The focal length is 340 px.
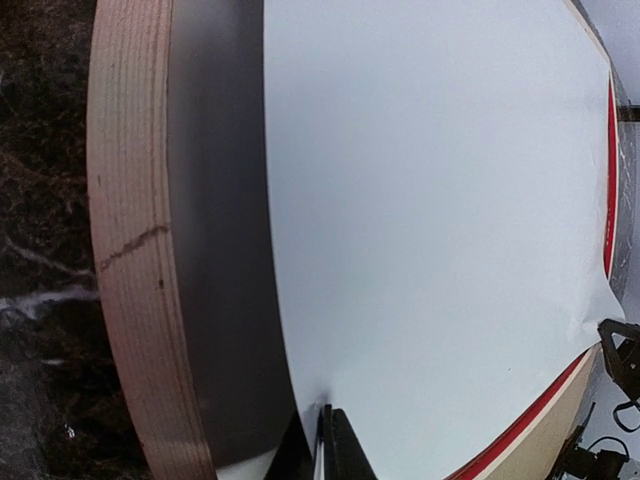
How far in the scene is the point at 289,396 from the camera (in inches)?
3.70

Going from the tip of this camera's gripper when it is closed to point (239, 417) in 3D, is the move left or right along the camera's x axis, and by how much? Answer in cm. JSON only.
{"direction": "left", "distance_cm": 2.3}

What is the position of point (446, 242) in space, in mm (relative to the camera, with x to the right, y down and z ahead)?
(52, 0, 125)

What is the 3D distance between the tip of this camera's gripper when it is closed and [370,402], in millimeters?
30

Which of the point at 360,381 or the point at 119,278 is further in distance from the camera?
the point at 360,381

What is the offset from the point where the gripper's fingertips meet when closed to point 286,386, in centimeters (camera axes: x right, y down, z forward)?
(-1.0, -1.2, 0.1)

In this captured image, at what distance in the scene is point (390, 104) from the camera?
10.1cm

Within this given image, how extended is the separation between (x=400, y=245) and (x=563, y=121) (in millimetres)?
183

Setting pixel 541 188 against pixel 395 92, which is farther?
pixel 541 188

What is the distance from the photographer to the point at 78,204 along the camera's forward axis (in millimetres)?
66

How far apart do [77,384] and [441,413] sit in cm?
14.9

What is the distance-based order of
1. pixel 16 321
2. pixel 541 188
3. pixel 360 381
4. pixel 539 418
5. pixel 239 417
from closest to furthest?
1. pixel 16 321
2. pixel 239 417
3. pixel 360 381
4. pixel 541 188
5. pixel 539 418

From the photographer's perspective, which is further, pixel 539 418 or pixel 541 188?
pixel 539 418

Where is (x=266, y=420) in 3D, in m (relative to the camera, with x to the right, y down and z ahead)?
(-0.013, 0.053, 0.092)

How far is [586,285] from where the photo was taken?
253 millimetres

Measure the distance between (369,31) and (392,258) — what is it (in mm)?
74

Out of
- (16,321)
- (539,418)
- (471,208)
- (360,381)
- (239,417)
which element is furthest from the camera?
(539,418)

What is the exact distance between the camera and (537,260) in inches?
6.97

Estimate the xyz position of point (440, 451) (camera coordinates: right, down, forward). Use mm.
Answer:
(68, 111, 150)

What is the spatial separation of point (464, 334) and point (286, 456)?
0.10 m

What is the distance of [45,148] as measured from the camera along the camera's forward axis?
59 millimetres

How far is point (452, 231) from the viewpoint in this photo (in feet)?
0.41

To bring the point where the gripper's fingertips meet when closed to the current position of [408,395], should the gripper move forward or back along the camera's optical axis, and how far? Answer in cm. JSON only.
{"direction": "forward", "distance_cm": 3.3}

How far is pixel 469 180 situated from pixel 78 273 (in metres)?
0.14

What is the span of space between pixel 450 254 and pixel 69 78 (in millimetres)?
136

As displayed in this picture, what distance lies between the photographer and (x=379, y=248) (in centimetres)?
10.7

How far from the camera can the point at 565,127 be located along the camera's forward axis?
7.39 inches
